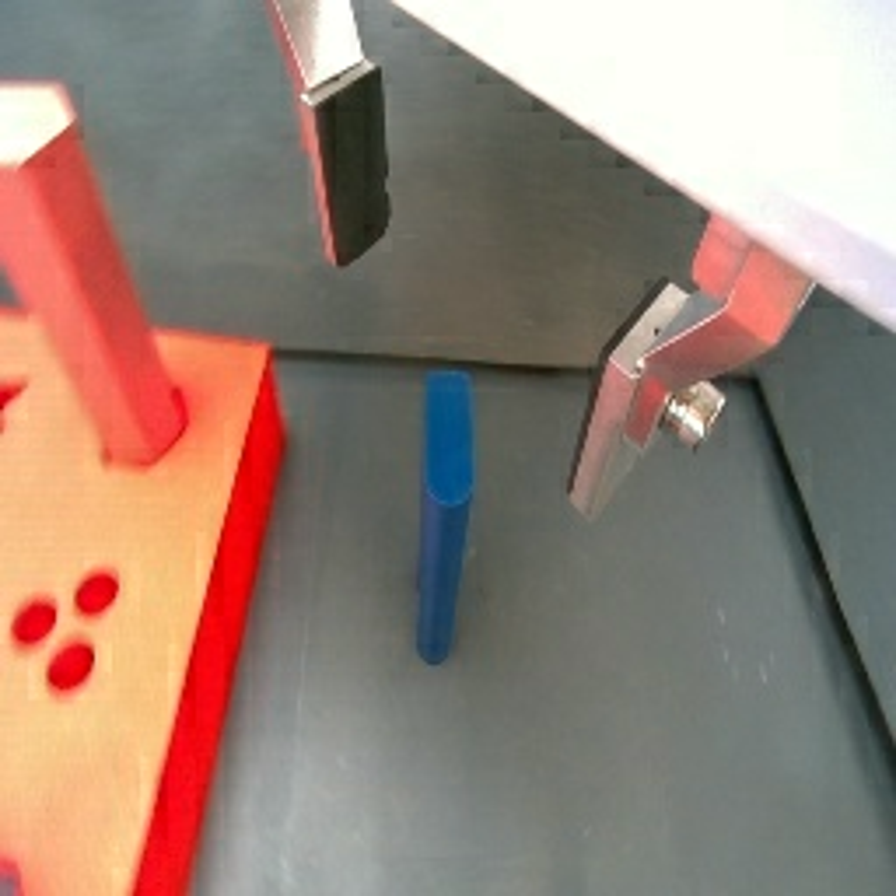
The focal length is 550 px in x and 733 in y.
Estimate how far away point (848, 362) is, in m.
0.287
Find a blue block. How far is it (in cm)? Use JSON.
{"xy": [449, 474], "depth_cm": 16.4}
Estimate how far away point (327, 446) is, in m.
0.289
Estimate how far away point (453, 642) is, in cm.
24.5
